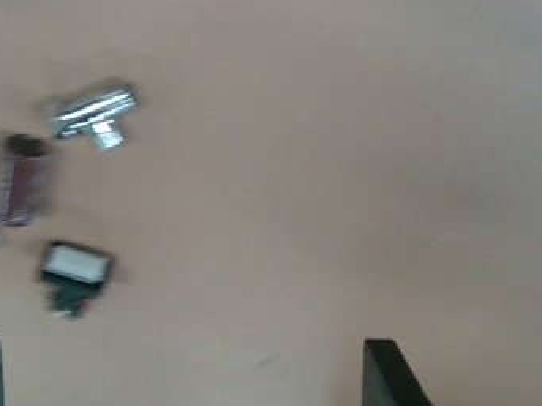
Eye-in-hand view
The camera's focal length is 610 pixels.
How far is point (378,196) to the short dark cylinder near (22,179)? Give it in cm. 24.8 centimeters
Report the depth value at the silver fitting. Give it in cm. 38.5 centimeters
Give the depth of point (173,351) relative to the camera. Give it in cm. 52.4 centimeters
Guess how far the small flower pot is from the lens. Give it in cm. Not in this picture
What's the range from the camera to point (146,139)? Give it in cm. 41.7 centimeters
